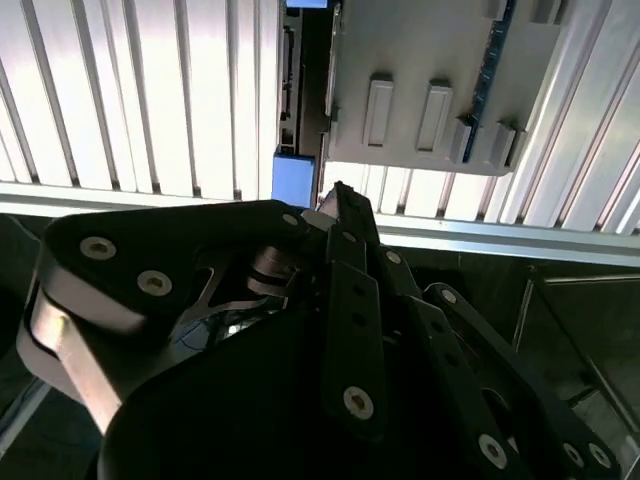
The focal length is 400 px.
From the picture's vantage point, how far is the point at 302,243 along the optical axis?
0.369 ft

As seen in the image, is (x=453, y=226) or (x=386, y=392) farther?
(x=453, y=226)

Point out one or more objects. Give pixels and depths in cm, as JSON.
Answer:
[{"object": "blue carrier", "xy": [292, 175], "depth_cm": 20.2}]

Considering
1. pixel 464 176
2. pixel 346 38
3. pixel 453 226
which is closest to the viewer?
pixel 346 38

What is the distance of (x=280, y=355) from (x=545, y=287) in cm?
135.1

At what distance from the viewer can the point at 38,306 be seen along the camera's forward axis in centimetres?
7.8

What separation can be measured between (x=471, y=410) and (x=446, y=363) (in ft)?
0.037

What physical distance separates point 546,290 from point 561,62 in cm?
107.3

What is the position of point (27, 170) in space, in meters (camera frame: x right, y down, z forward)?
(-0.280, -0.065, 0.376)

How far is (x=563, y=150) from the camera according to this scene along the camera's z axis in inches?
13.65

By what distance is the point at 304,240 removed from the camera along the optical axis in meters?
0.114

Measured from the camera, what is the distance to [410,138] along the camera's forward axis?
33.7cm

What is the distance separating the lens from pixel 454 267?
140.6 centimetres

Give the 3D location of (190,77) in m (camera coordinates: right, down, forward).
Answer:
(-0.107, -0.133, 0.327)

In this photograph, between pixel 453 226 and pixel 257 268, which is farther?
pixel 453 226

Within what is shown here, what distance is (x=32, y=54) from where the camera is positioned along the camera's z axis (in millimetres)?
320

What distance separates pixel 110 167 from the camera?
37.5cm

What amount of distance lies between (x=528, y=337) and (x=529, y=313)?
4.45 inches
